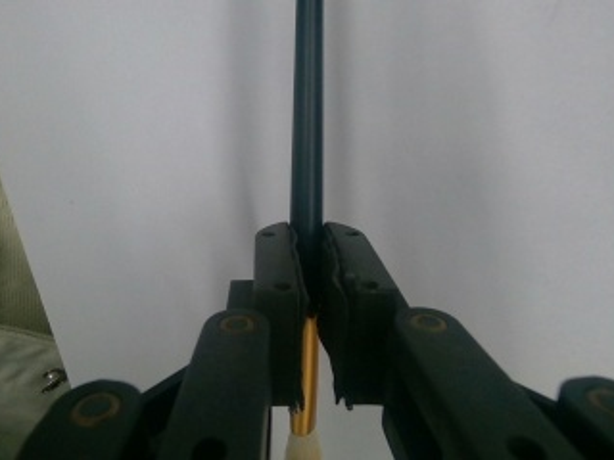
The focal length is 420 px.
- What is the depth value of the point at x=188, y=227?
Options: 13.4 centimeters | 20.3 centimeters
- 13.4 centimeters
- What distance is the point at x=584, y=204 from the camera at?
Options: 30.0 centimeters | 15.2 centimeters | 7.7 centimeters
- 15.2 centimeters
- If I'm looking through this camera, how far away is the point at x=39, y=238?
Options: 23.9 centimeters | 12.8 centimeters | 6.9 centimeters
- 12.8 centimeters
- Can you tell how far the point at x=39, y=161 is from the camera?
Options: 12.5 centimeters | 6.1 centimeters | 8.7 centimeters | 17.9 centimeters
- 12.5 centimeters
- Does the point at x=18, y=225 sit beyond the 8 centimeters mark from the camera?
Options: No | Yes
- Yes
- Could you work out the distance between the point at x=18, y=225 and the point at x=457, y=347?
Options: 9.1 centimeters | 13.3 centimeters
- 13.3 centimeters
